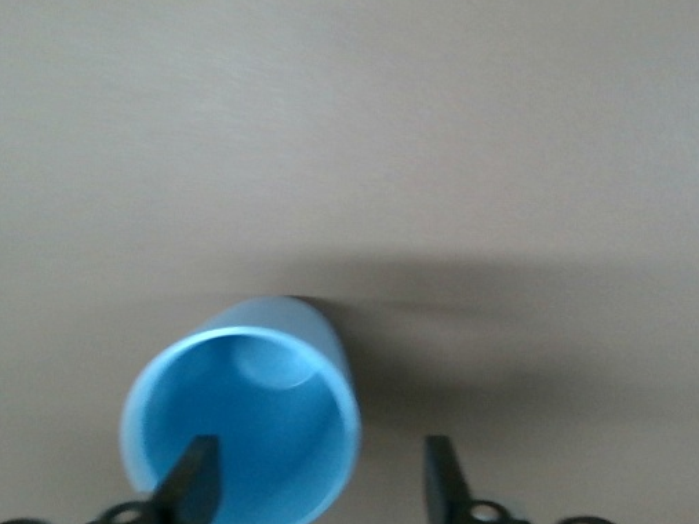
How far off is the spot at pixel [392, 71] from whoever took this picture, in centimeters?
~25.9 cm

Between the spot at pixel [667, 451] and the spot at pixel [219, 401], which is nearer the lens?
the spot at pixel [219, 401]

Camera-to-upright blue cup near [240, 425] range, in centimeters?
~24.4 cm

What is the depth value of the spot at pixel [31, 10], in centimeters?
~25.4 cm

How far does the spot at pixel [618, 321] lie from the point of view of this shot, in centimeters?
~28.1 cm

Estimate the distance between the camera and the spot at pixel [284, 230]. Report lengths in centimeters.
~27.4 cm

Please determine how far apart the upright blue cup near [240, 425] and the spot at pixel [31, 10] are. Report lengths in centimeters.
~22.1 cm

